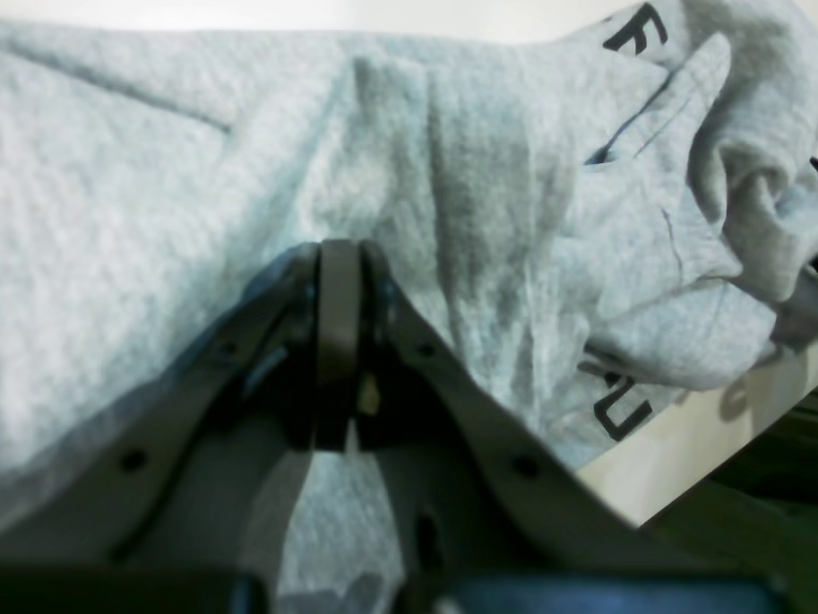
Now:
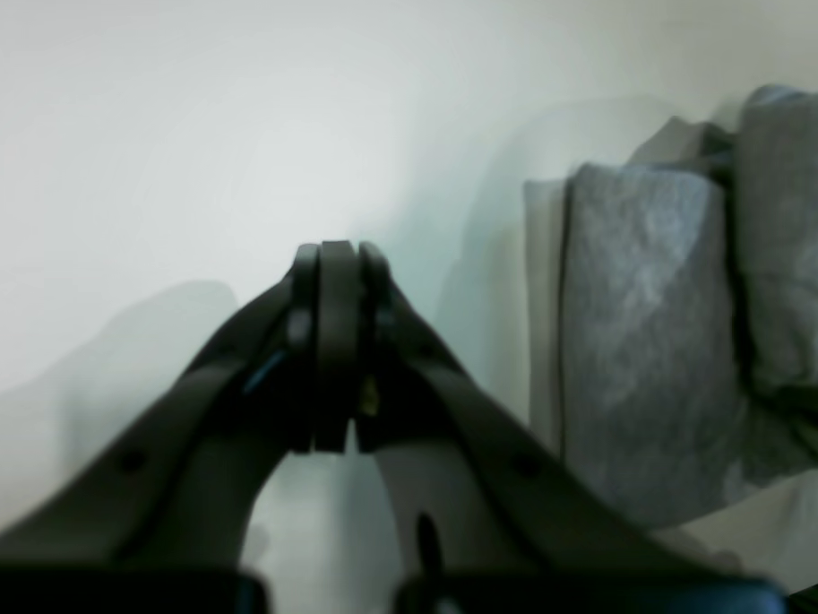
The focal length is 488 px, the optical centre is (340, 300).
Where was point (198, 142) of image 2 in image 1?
out of view
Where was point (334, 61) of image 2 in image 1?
out of view
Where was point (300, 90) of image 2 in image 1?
out of view
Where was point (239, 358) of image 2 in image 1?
on the gripper
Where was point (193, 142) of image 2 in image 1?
out of view
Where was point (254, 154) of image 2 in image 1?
out of view
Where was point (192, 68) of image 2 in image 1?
out of view
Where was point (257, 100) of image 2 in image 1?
out of view
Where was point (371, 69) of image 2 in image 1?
out of view
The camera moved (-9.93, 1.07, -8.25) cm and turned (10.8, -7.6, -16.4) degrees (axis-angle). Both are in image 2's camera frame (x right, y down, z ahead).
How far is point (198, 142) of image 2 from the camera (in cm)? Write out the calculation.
In image 1: out of view, so can't triangulate
Depth ~ 18.0 cm
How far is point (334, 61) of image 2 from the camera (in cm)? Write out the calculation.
In image 1: out of view, so can't triangulate
Depth ~ 19.4 cm
